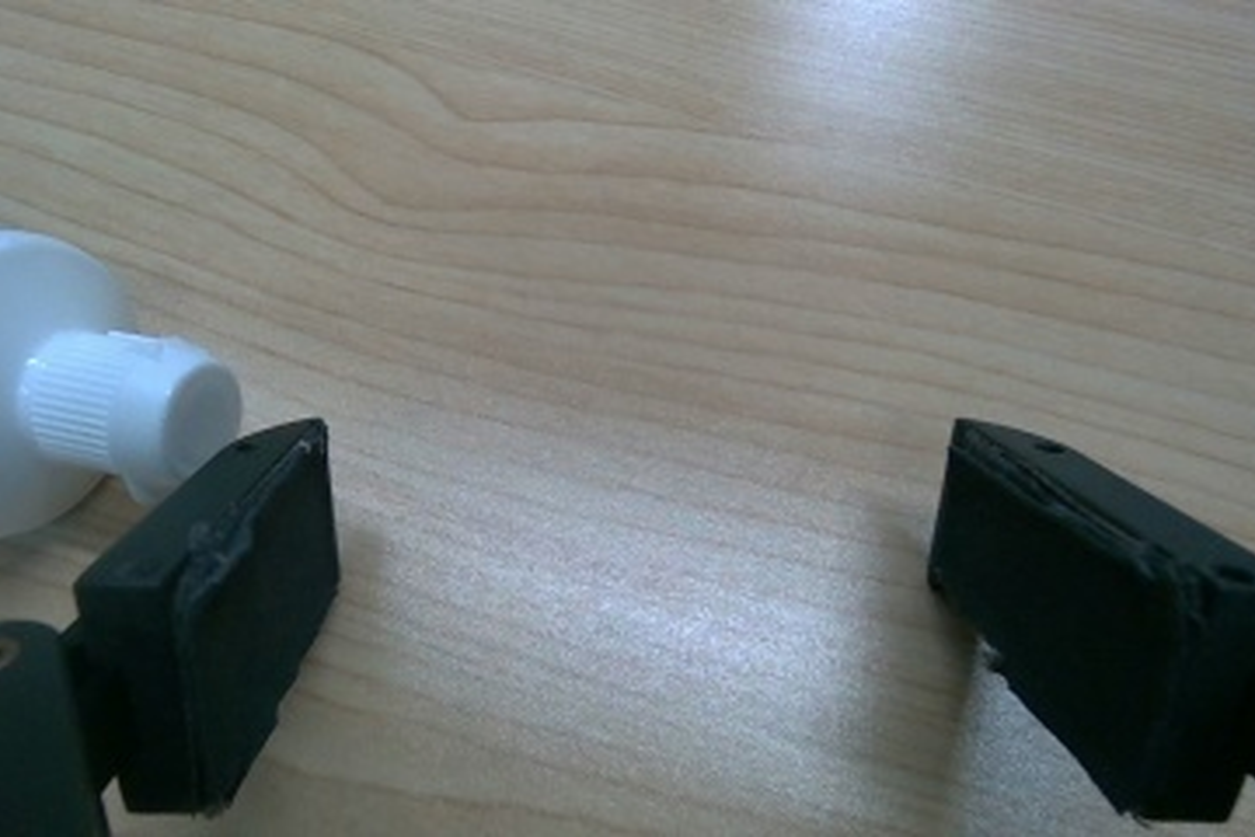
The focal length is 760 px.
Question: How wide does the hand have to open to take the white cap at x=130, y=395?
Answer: 1.6 centimetres

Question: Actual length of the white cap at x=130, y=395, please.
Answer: 2.3 centimetres

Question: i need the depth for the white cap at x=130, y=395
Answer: 8.3 centimetres

